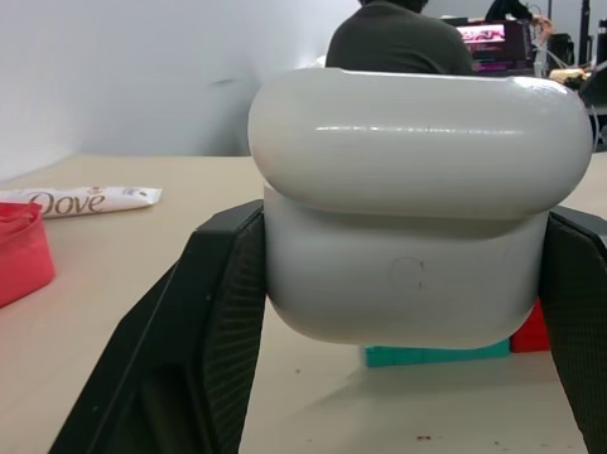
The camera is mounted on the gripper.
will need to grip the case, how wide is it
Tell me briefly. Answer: The real width of the case is roughly 4.9 cm.
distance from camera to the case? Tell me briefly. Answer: The depth of the case is 7.8 cm.
